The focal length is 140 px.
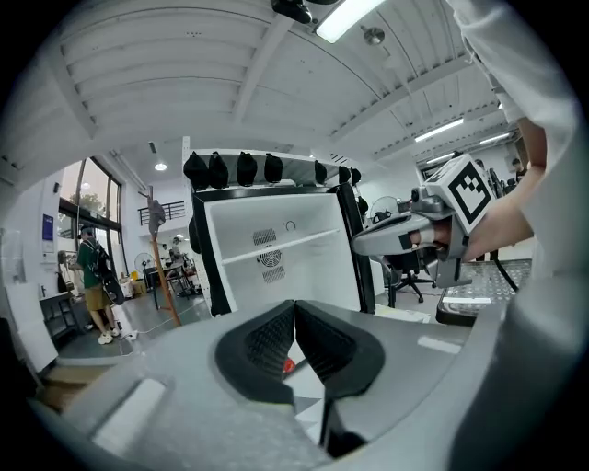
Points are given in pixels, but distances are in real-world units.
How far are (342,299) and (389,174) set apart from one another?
17.359ft

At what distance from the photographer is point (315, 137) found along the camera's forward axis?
237.3 cm

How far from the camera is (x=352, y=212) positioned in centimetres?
42.0

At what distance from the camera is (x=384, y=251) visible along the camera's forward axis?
15.9 cm

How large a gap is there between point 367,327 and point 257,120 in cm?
239.8

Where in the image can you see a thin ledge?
(286, 246)

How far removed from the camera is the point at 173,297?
8.244 feet

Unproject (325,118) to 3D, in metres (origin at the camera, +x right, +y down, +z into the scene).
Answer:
(0.559, -1.955, 1.965)

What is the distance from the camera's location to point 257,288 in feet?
1.516

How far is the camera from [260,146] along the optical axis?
2070mm

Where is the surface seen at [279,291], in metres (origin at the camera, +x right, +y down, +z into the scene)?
(-0.052, 0.231, 0.505)

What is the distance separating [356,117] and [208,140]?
2.513 m

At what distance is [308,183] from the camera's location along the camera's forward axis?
1.546 m

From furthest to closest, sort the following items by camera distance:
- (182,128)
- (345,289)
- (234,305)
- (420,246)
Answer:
1. (182,128)
2. (345,289)
3. (234,305)
4. (420,246)

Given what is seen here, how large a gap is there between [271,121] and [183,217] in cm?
507.6

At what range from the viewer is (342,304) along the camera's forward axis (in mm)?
480

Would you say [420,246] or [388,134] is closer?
[420,246]
